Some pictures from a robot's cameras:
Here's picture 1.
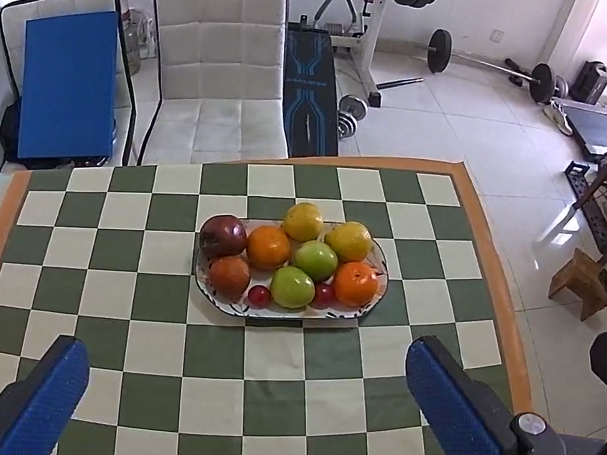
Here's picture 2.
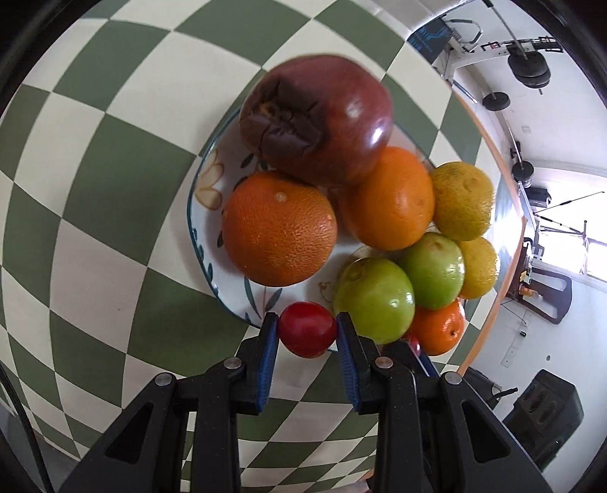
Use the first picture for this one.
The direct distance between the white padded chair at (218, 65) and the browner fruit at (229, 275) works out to 0.887 metres.
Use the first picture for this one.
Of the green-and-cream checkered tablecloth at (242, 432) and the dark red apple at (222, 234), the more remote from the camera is the dark red apple.
